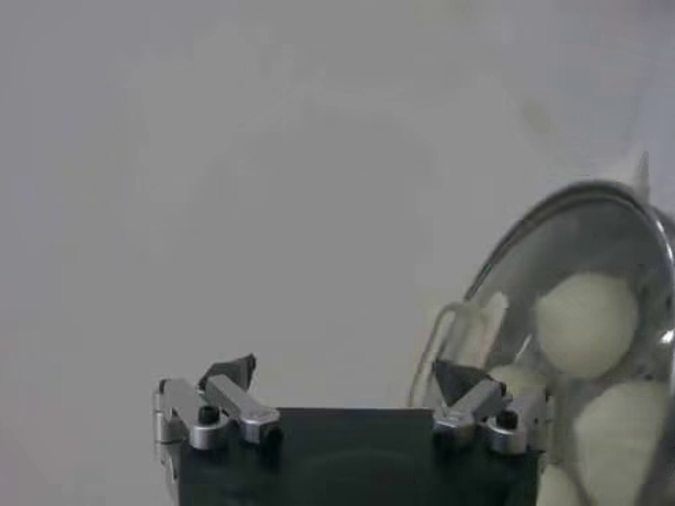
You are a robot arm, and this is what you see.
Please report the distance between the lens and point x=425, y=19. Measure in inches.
Approx. 25.4 inches.

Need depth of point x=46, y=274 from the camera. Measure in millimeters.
Approx. 598 millimeters.

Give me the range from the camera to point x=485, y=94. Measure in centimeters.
Approx. 64.7 centimeters.

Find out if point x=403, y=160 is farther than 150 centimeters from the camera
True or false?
False.

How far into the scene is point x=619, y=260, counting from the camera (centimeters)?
Approx. 32.2 centimeters.

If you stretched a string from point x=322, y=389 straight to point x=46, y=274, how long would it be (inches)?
Approx. 16.0 inches.

